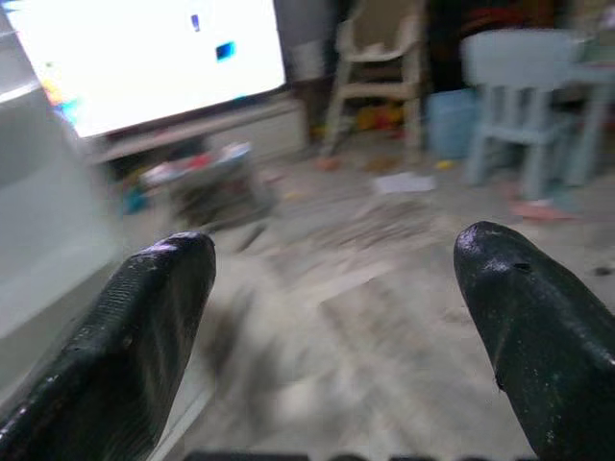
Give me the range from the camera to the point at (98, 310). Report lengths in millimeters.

63

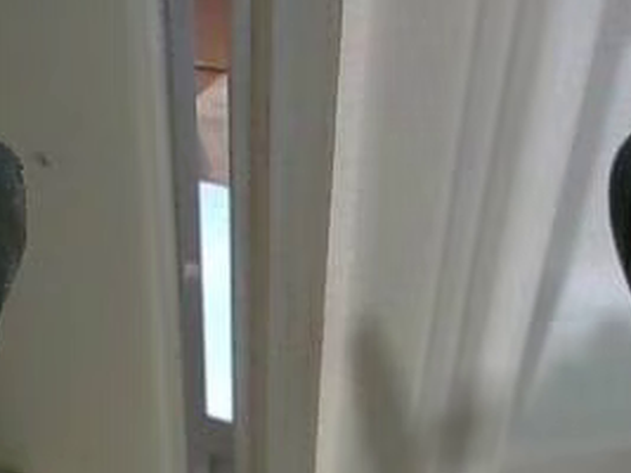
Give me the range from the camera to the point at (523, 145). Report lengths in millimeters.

222

